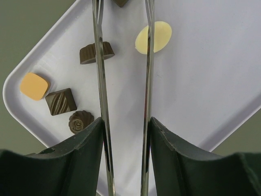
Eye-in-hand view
Query: How far ahead of the fingertips, in the direction they point, is the tray @ (204, 81), in cm? Return JSON.
Result: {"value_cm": 5.4}
Query: How far is the chocolate @ (61, 101) from my fingertips, in cm? Return JSON.
Result: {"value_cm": 7.7}
Query: pointing line of jaws within 4 centimeters of the tray @ (204, 81)
Return JSON.
Result: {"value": false}
